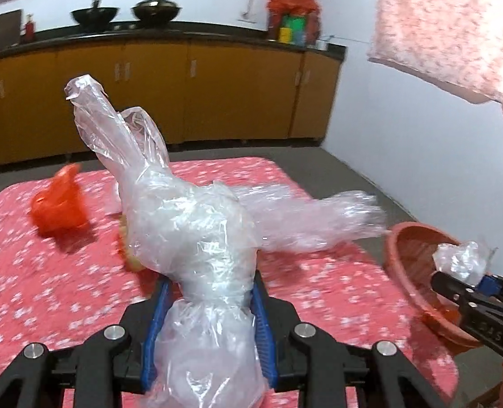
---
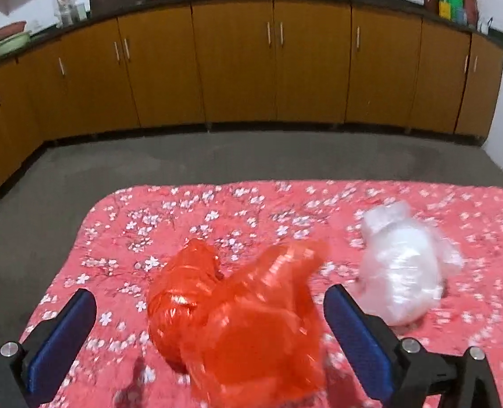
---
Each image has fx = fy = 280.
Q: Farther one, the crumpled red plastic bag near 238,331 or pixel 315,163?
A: Pixel 315,163.
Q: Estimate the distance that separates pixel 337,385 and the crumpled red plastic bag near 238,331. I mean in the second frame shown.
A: ~94mm.
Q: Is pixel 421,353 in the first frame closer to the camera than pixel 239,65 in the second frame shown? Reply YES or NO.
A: YES.
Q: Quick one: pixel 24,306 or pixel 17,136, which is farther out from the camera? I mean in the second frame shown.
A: Pixel 17,136.
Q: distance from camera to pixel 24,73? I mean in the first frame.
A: ~977mm.
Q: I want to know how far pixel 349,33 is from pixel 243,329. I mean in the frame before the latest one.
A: ~2216mm.
